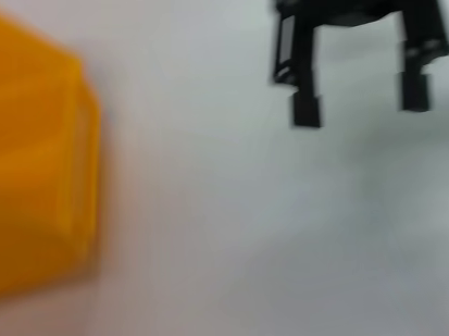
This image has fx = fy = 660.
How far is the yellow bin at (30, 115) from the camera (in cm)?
42.8
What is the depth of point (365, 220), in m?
0.41
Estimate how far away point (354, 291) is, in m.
0.38
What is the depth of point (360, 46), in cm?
50.2
